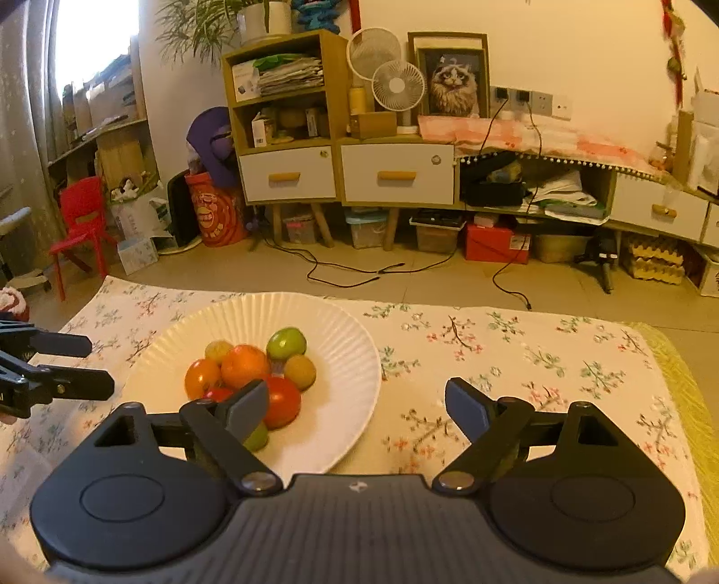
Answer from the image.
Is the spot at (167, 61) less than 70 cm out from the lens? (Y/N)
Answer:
N
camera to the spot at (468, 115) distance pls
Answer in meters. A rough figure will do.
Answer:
1.04 m
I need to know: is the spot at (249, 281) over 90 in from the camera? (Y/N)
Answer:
N
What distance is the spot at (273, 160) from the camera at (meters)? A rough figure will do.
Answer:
1.07 m
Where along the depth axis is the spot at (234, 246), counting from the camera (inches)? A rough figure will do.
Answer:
54 in
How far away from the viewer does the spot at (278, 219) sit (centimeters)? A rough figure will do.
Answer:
126 cm
